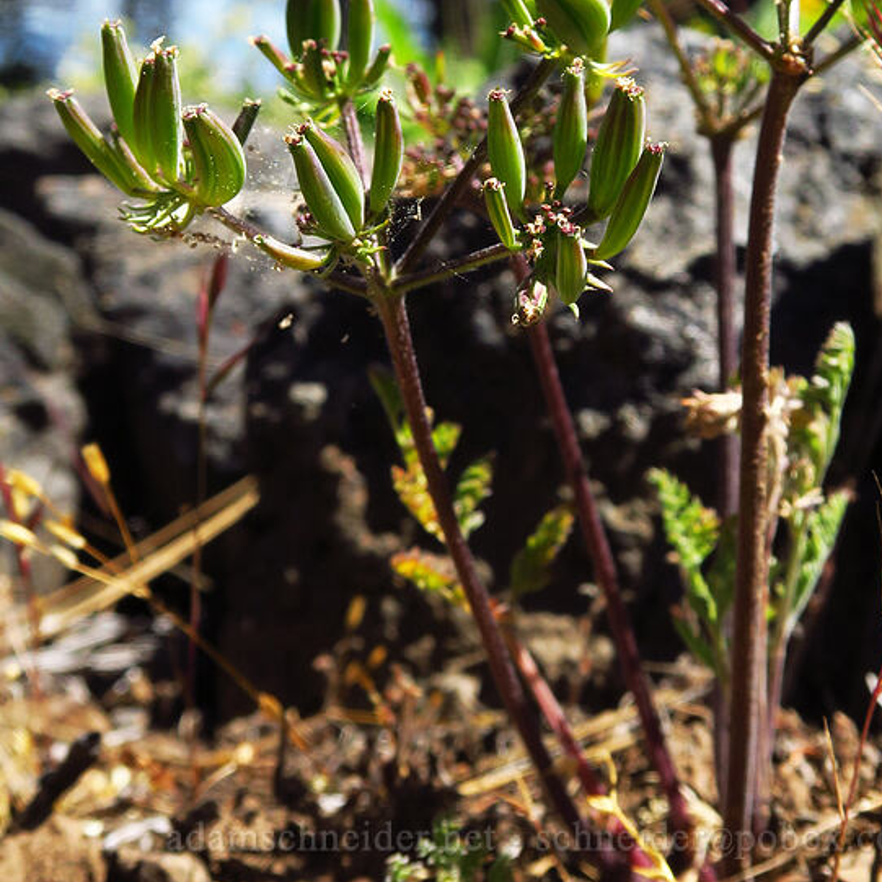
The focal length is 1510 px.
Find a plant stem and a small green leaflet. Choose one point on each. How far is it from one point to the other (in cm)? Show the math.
Plant stem: pixel (755, 480), depth ≈ 9.8 cm
Small green leaflet: pixel (540, 551), depth ≈ 11.0 cm
Difference in the image plane ≈ 1.6 cm
Depth difference = 11.0 − 9.8 = 1.2 cm
Distance = √(difference in the image plane² + depth difference²) = √(1.6² + 1.2²) = 2.0 cm
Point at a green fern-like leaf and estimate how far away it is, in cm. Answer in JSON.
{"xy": [688, 540], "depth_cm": 11.0}
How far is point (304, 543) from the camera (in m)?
0.143
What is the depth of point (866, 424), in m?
0.138
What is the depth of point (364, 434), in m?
0.142
